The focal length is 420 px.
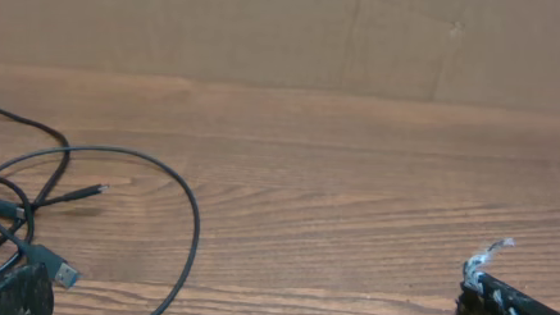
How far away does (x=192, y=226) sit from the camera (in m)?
0.348

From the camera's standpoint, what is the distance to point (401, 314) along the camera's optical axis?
0.993 feet

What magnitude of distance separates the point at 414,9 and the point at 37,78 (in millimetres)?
522

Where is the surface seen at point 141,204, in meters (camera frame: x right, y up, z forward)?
(-0.121, -0.041, 0.361)

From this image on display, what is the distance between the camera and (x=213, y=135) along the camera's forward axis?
0.477m

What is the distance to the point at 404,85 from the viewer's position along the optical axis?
0.634 m

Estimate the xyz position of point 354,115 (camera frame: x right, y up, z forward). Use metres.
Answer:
(0.100, 0.057, 0.569)

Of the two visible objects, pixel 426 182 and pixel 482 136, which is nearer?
pixel 426 182

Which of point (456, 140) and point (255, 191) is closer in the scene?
point (255, 191)

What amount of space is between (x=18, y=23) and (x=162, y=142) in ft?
0.965

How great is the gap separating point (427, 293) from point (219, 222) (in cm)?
17.3

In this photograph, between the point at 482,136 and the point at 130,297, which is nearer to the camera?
the point at 130,297

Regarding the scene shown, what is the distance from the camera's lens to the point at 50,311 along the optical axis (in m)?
0.095

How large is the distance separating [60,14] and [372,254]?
497mm

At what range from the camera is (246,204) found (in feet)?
1.250

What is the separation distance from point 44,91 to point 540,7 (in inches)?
26.82

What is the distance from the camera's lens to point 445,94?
0.647m

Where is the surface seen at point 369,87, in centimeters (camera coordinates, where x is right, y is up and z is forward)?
(13.4, 10.6, 63.1)

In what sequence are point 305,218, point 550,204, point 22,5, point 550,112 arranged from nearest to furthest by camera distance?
1. point 305,218
2. point 550,204
3. point 22,5
4. point 550,112

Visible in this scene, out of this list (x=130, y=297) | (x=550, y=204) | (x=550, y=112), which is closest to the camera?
(x=130, y=297)

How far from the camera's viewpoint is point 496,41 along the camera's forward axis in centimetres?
61.0

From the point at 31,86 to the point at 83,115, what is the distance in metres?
0.111

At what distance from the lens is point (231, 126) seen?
0.500m
